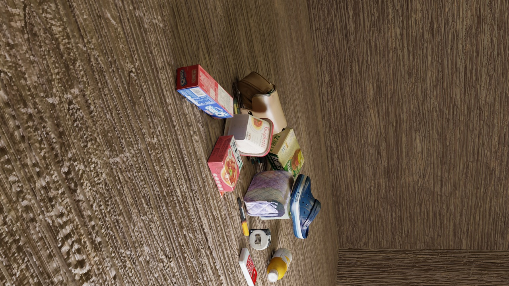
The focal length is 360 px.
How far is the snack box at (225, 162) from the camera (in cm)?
96.7
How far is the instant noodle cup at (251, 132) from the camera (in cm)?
104.5
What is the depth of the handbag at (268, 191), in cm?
117.8
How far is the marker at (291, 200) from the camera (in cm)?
130.3
